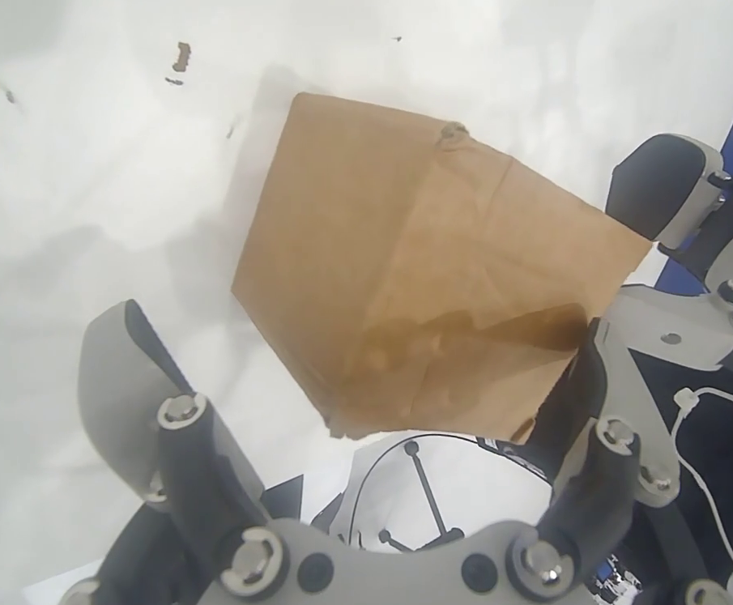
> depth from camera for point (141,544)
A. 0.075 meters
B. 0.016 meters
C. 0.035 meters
A
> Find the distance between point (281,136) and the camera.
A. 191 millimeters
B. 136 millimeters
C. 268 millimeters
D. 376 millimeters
B
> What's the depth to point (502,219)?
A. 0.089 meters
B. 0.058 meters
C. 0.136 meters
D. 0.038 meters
A
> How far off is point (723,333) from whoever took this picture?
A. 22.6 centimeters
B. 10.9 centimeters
B
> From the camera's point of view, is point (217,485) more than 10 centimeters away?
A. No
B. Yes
A
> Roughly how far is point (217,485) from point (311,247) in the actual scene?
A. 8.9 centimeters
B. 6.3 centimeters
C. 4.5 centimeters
B
